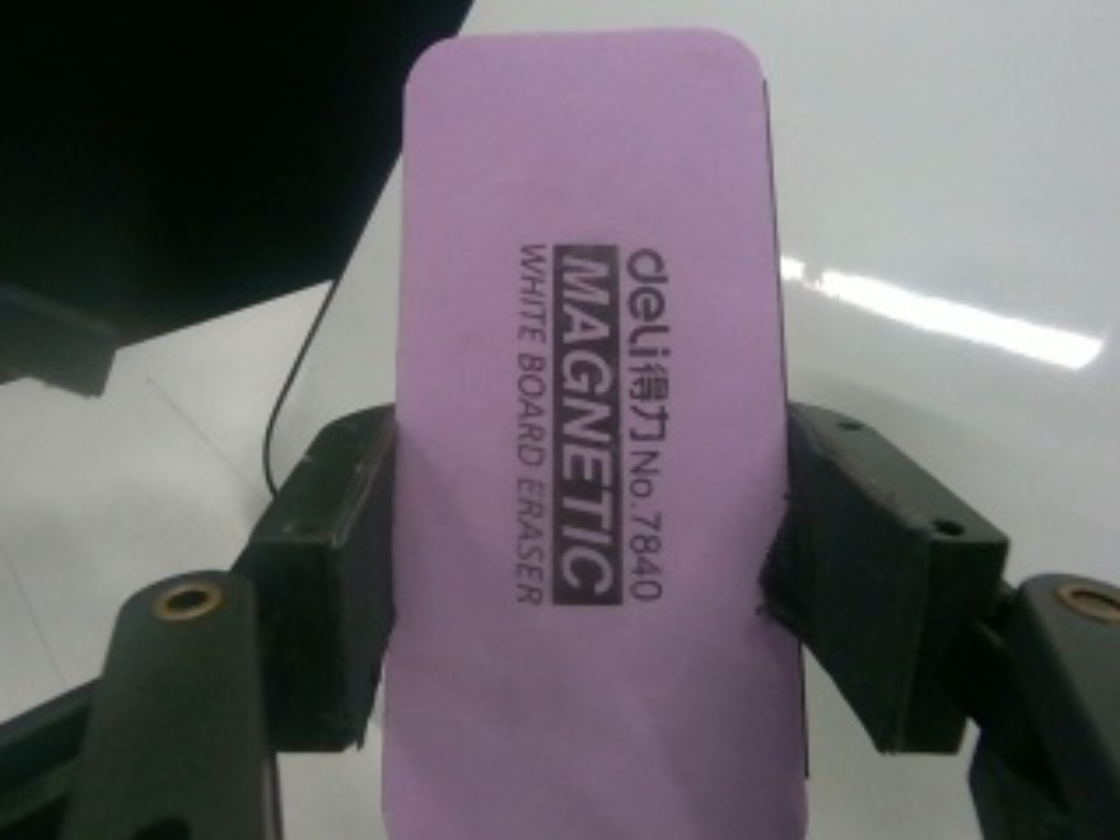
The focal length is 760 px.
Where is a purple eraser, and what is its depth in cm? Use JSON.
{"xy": [596, 715], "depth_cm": 8.7}
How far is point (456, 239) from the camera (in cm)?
9.3
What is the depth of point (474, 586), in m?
0.089
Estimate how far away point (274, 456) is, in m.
0.294
